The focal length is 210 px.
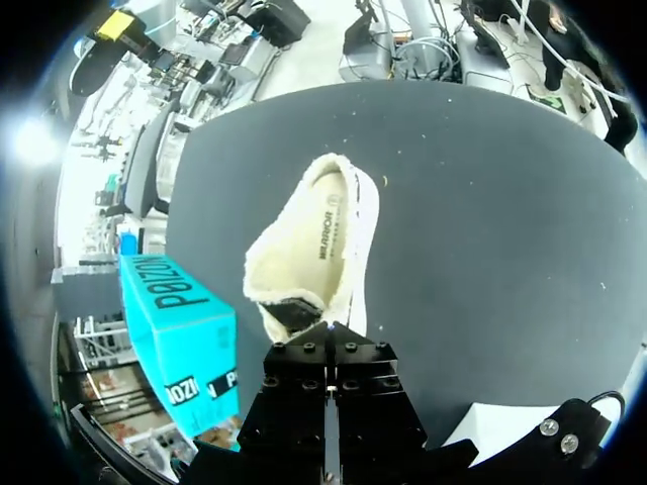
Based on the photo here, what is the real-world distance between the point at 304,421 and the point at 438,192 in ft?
0.71

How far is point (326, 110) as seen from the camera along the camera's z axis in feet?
0.84

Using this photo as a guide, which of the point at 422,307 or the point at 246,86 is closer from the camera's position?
the point at 422,307

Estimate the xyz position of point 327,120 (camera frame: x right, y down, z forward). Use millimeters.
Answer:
(-3, -175, 255)

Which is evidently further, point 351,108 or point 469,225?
point 351,108

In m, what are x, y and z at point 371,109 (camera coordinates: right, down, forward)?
(0.053, -0.176, 0.226)

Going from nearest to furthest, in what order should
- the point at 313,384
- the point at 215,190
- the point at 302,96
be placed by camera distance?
1. the point at 313,384
2. the point at 302,96
3. the point at 215,190

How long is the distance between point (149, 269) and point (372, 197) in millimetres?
495

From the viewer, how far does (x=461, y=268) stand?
18.3cm

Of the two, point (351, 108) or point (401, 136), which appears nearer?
point (401, 136)

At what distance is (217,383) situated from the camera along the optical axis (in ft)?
0.99

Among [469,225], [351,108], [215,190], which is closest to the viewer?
[469,225]

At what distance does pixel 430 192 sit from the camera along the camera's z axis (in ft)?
0.65

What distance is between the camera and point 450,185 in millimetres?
188

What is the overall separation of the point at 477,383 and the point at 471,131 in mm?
283

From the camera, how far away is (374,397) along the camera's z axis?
0.198 feet

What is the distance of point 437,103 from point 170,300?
48.4 cm

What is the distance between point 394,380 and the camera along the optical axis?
67 millimetres

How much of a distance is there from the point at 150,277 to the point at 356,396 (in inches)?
18.46

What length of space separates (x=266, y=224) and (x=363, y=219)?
0.530 ft

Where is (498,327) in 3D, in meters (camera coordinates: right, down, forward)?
(0.176, 0.082, 0.159)

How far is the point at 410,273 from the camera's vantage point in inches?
8.18

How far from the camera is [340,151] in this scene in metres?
0.25
